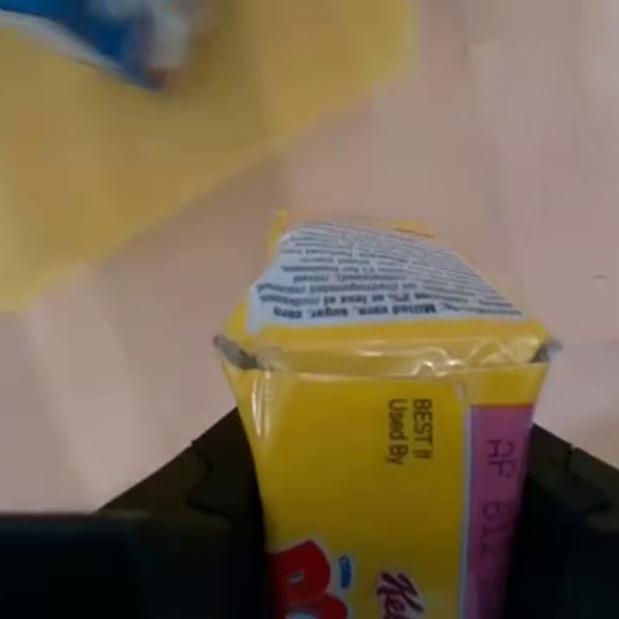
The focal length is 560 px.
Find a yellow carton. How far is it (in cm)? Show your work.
Location: (368, 429)
Edge pixels: (239, 413), (528, 441)
Size in pixels = sqrt((528 - 239)**2 + (441 - 413)**2) = 290 px
Real size ~ 3.4 cm
Distance from the camera = focal length * real size / size in pixels = 560 * 3.4 / 290 = 6.6 cm
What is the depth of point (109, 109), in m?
0.248
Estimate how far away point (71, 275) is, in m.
0.263
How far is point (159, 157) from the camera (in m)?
0.253
